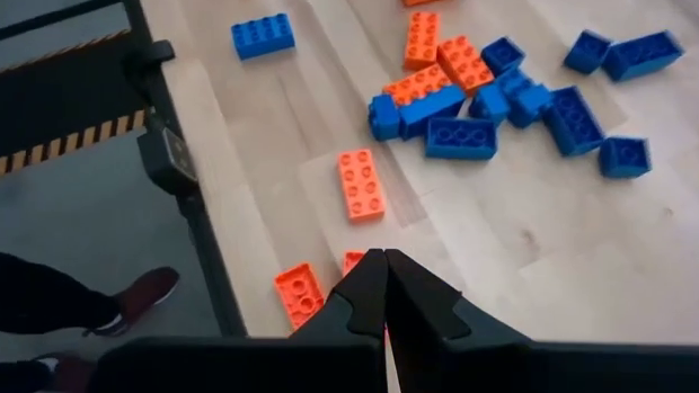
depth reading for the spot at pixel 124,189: 124.9 cm
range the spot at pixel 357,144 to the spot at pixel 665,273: 29.3 cm
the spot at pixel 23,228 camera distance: 122.0 cm
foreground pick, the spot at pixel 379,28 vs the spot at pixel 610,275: the spot at pixel 610,275
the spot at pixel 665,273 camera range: 30.9 cm
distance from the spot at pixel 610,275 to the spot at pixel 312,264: 25.7 cm
